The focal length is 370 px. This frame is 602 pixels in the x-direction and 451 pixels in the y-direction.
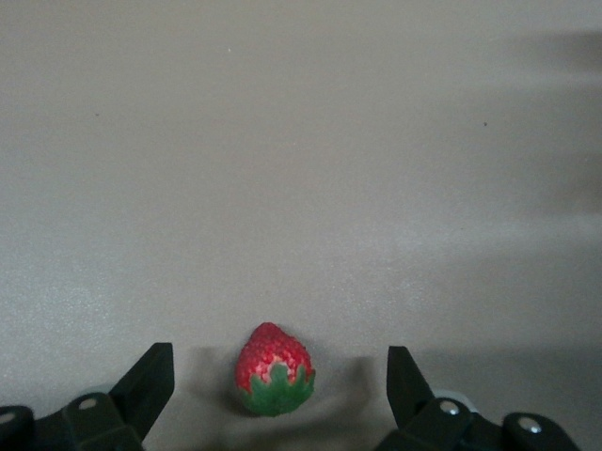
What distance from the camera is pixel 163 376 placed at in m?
0.140

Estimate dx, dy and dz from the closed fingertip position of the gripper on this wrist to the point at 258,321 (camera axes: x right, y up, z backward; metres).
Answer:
(-0.010, 0.020, -0.001)

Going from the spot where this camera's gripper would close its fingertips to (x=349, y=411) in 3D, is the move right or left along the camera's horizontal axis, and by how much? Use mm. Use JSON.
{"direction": "right", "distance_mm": 30}

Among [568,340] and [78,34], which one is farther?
[78,34]

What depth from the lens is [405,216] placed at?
18.6cm

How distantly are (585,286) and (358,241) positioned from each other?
0.380 feet

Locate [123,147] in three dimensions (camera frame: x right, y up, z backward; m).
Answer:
(-0.094, 0.043, -0.188)

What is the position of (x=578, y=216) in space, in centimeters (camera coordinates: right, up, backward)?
(14.6, 0.7, -19.2)

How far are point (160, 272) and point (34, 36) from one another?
161 mm

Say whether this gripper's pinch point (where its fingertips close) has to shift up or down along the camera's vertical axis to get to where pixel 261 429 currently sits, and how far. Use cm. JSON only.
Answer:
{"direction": "down", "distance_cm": 2.2}

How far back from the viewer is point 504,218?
189mm

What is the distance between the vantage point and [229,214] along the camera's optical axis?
7.10 inches

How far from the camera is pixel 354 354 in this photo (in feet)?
0.537

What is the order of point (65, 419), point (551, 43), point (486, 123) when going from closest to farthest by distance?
point (65, 419) < point (486, 123) < point (551, 43)

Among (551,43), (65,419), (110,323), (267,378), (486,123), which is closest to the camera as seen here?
(65,419)

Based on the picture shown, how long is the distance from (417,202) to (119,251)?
0.149m

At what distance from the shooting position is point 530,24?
0.764 feet

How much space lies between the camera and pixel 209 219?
7.05 inches

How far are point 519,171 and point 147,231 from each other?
198 millimetres

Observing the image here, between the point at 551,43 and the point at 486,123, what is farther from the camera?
the point at 551,43

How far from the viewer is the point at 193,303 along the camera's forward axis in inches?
6.54

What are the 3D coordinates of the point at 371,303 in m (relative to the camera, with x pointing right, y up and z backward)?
(0.032, -0.035, -0.171)

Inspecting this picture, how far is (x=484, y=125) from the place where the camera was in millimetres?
207

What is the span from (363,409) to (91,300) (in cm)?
13.0

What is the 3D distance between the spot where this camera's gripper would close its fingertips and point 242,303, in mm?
33

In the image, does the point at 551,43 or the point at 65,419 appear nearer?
the point at 65,419

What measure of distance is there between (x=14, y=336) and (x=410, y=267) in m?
0.181
